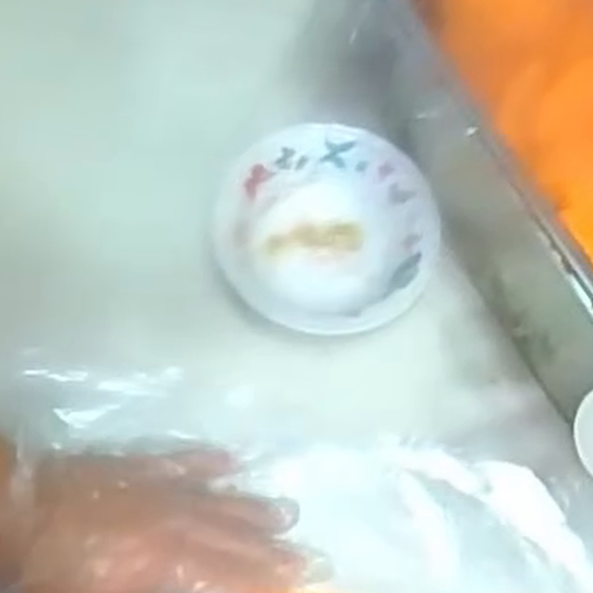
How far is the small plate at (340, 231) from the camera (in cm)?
52.2
